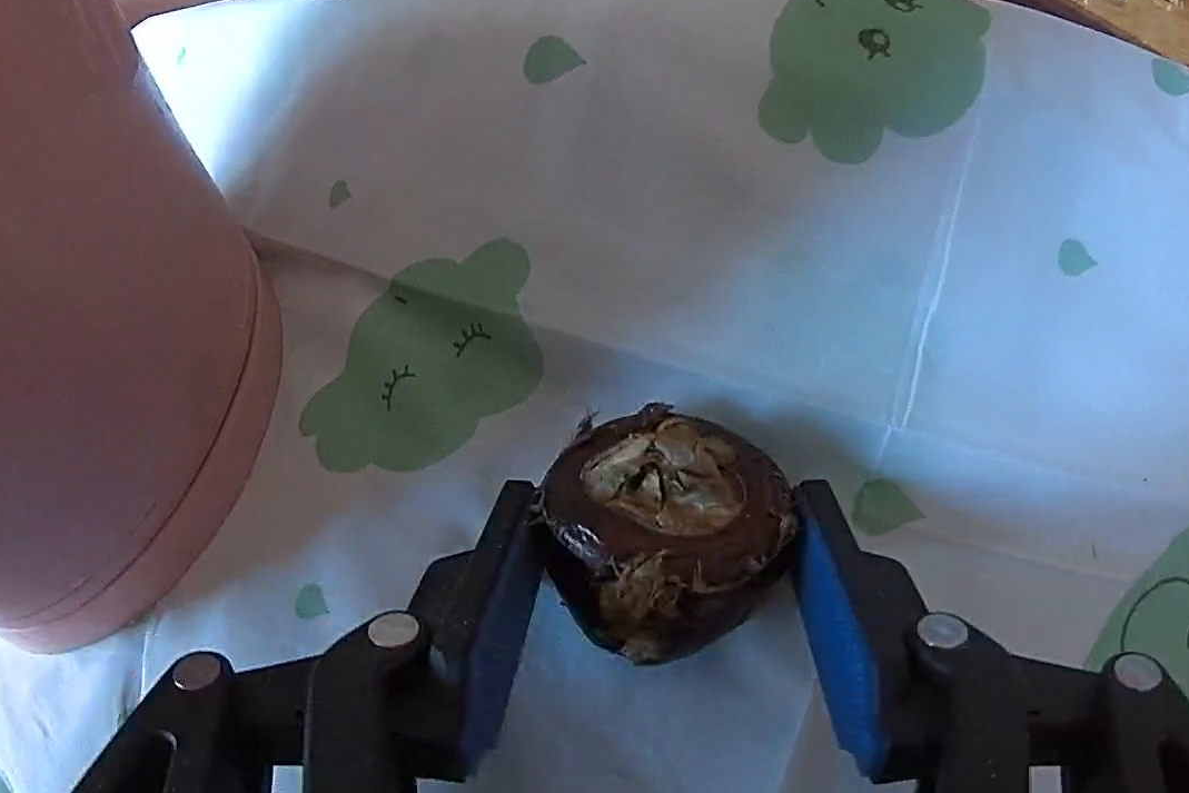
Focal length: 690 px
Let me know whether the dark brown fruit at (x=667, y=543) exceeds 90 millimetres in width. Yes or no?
No.

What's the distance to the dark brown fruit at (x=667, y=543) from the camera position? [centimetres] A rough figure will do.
~10 centimetres.

